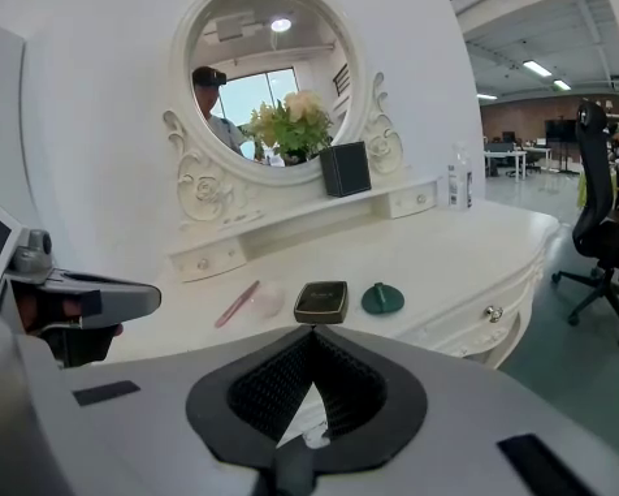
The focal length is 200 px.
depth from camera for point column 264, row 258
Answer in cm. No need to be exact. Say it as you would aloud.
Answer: Forty-six centimetres
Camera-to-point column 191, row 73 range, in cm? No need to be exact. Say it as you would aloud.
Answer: Thirty-five centimetres
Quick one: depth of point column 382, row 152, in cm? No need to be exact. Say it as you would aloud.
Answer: Fifty-one centimetres
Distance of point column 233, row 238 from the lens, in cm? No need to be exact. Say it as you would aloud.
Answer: Forty-two centimetres
